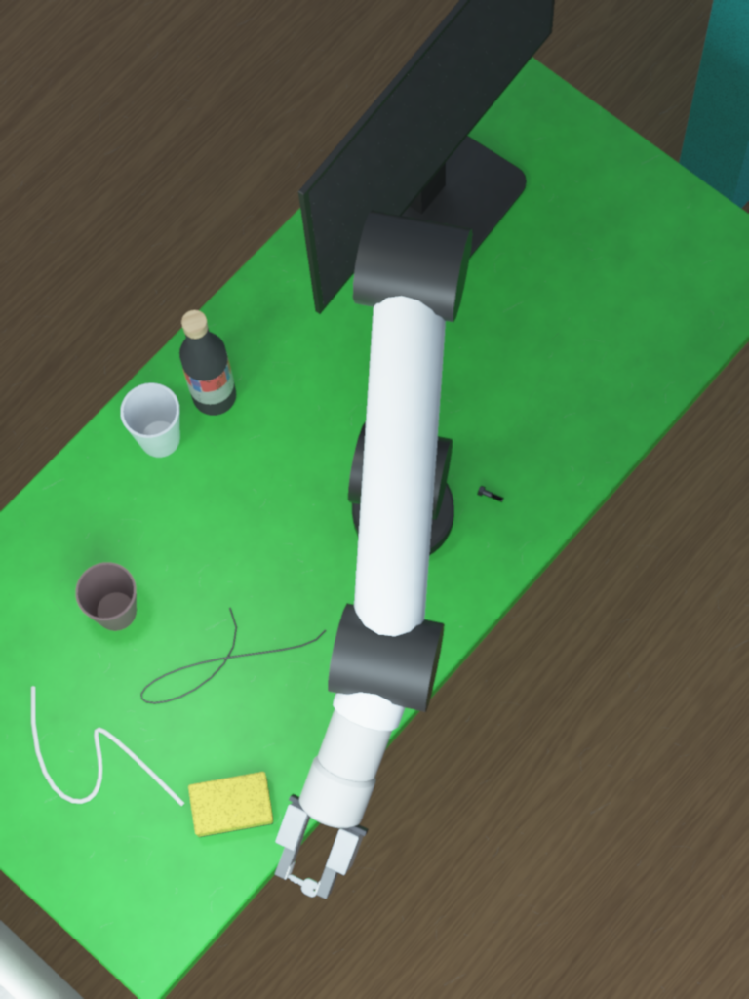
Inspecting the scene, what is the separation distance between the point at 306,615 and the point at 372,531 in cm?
43.6

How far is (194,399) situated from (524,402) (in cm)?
43.6

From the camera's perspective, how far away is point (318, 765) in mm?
2274

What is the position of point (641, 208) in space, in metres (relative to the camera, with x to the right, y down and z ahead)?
(0.366, -0.399, 2.796)

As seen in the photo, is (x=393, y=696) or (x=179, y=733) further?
(x=179, y=733)

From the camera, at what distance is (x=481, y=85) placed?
265.1cm

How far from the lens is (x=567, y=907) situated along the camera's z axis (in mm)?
3181

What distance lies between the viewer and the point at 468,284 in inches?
108.86

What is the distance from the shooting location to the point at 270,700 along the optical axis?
101.39 inches

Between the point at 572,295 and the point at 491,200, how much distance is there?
6.98 inches

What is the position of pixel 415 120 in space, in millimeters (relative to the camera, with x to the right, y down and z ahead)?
(51, -468, 2517)

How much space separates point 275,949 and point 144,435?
981 millimetres

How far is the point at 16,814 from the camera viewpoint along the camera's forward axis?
8.323ft

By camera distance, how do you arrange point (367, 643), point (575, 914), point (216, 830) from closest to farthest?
point (367, 643)
point (216, 830)
point (575, 914)

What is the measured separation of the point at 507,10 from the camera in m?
2.565

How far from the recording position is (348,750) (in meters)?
2.247

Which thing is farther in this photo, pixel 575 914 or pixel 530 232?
pixel 575 914
